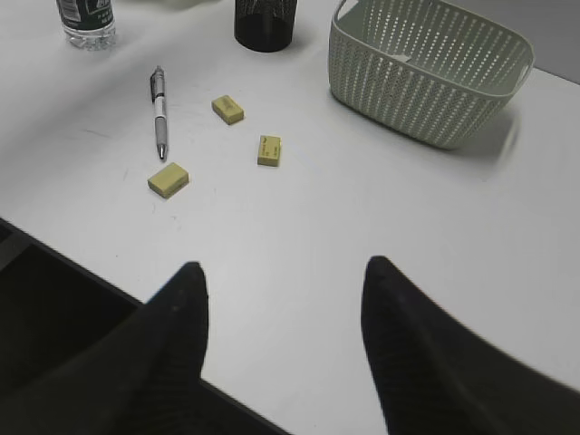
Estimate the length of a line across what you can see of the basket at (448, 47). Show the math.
Actual span: about 18.9 cm
Edges: (331, 25), (505, 103)
Apparent span = sqrt((505 - 331)^2 + (103 - 25)^2) = 191 px
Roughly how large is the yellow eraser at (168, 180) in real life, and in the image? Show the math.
Actual span: about 3.3 cm
Edges: (155, 191), (183, 169)
Apparent span = sqrt((183 - 155)^2 + (191 - 169)^2) = 36 px
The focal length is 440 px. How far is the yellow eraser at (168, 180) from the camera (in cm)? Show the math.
Distance = focal length * actual span / apparent span = 440 * 3.3 / 36 = 40.3 cm
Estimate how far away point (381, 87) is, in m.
0.468
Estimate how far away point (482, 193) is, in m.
0.462
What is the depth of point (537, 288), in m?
0.398
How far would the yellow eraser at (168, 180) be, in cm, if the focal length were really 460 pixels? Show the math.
Distance = focal length * actual span / apparent span = 460 * 3.3 / 36 = 42.2 cm
